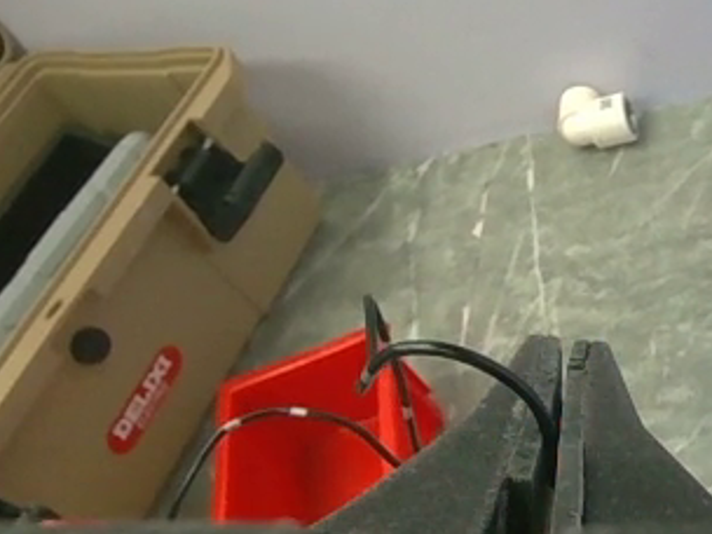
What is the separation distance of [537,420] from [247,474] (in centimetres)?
56.7

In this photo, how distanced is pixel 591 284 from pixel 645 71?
17.7 centimetres

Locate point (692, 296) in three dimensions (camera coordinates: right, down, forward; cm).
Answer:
(21.7, 2.0, 63.6)

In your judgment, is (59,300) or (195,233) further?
(195,233)

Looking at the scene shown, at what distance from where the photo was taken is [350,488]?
0.686 m

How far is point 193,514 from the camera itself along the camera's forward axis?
0.747 meters

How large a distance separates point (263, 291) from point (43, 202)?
0.187 m

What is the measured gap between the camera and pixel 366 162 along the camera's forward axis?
0.891m

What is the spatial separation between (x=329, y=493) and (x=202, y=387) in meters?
0.139

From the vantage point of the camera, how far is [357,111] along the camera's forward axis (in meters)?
0.850

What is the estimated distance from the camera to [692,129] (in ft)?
2.363

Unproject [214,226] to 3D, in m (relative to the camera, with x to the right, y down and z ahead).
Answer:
(-0.090, -0.028, 0.721)

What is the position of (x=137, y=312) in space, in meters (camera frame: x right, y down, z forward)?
(-0.136, 0.029, 0.711)

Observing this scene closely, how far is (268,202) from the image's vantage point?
2.610 feet

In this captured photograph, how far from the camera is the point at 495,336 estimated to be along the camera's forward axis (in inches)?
27.72

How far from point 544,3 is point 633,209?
161 millimetres

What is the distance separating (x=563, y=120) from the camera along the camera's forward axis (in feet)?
2.500

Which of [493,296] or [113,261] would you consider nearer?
[113,261]

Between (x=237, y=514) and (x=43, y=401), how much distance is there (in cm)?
13.3

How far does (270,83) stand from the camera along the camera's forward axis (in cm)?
85.0
